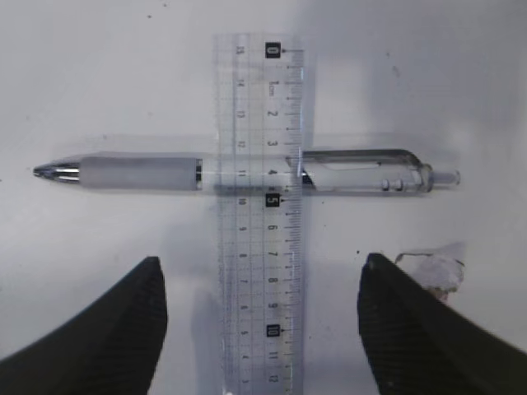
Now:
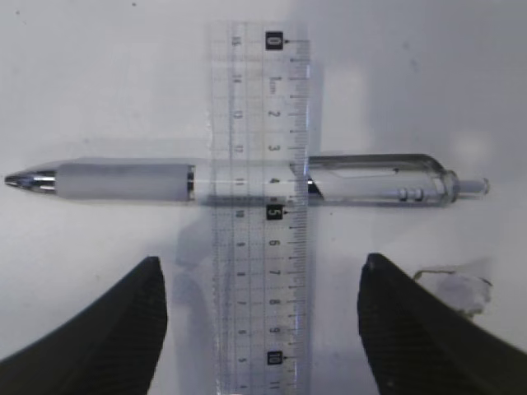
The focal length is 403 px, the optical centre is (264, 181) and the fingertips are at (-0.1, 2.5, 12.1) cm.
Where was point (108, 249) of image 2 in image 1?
[124, 234]
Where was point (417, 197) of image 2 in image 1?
[398, 187]
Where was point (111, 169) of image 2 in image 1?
[128, 161]
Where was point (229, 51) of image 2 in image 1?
[233, 59]
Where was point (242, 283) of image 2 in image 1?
[244, 263]
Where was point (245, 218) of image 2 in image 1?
[246, 205]
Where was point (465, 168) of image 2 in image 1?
[439, 161]
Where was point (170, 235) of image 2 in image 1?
[180, 221]
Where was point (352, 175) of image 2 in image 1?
[340, 168]
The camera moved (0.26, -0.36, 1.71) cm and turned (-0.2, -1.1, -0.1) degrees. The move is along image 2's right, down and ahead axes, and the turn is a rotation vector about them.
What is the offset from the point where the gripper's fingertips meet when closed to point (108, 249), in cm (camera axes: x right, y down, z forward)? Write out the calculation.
In image 1: (124, 234)
Lens distortion: small
With the camera's turn undone = (124, 234) rotated by (0.2, 1.1, 0.1) degrees = (133, 232)
Parallax in x = 133 − 108 = 25 px
Pixels from centre = 133 − 264 = -131 px
Depth = (focal length × move right − pixels from centre × move ahead) / parallax = (403 × 0.26 − (-131) × 1.71) / 25 = (104.78 − (-224.01)) / 25 = 328.79 / 25 = 13.2 cm
Right of the camera = (x − centre x) × depth / focal length = (108 − 264) × 13.2 / 403 = -5.1 cm
Down from the camera = (y − centre y) × depth / focal length = (249 − 181) × 13.2 / 403 = 2.2 cm
From the fingertips = (right, down, depth) − fingertips = (-5.1, 2.2, 13.2) − (-0.1, 2.5, 12.1) = (-5.0, -0.3, 1.1) cm
Between the fingers? maybe
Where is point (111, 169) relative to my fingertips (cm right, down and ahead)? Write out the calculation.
In image 1: (128, 161)
Lens distortion: small
With the camera's turn undone = (128, 161) rotated by (0.2, 1.1, 0.1) degrees = (137, 159)
Parallax in x = 137 − 111 = 26 px
Pixels from centre = 137 − 264 = -127 px
Depth = (focal length × move right − pixels from centre × move ahead) / parallax = (403 × 0.26 − (-127) × 1.71) / 26 = (104.78 − (-217.17)) / 26 = 321.95 / 26 = 12.4 cm
Right of the camera = (x − centre x) × depth / focal length = (111 − 264) × 12.4 / 403 = -4.7 cm
Down from the camera = (y − centre y) × depth / focal length = (169 − 181) × 12.4 / 403 = -0.4 cm
From the fingertips = (right, down, depth) − fingertips = (-4.7, -0.4, 12.4) − (-0.1, 2.5, 12.1) = (-4.6, -2.9, 0.3) cm
Between the fingers? no
